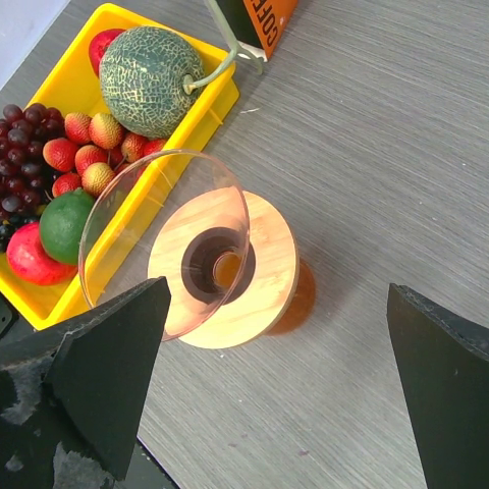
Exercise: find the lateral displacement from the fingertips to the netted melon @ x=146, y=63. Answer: left: 13.8 centimetres
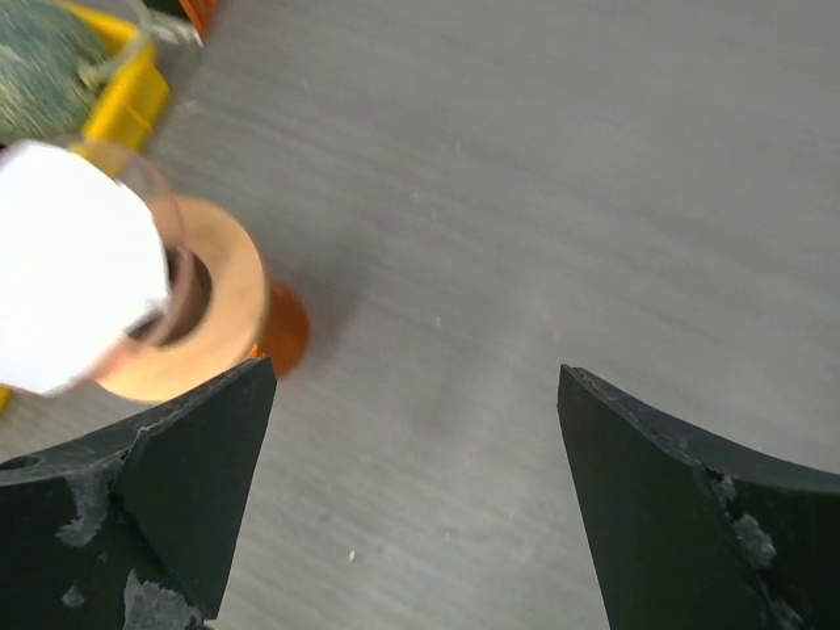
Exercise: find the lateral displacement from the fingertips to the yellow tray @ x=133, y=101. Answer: left: 24.3 centimetres
